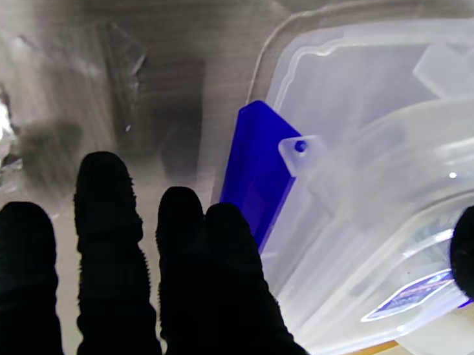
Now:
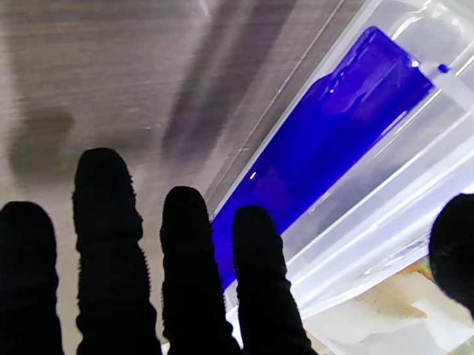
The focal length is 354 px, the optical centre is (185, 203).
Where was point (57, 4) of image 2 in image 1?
out of view
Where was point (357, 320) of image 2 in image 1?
[458, 336]
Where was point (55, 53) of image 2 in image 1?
out of view
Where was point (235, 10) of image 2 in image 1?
out of view
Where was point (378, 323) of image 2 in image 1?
out of view
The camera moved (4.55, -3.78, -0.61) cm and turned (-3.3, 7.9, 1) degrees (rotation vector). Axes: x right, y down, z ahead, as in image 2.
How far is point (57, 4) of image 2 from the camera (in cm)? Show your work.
Match in image 1: out of view, so can't triangulate
Depth by eye ≈ 8.7 cm
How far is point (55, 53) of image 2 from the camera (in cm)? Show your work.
Match in image 1: out of view, so can't triangulate
Depth by eye ≈ 9.8 cm
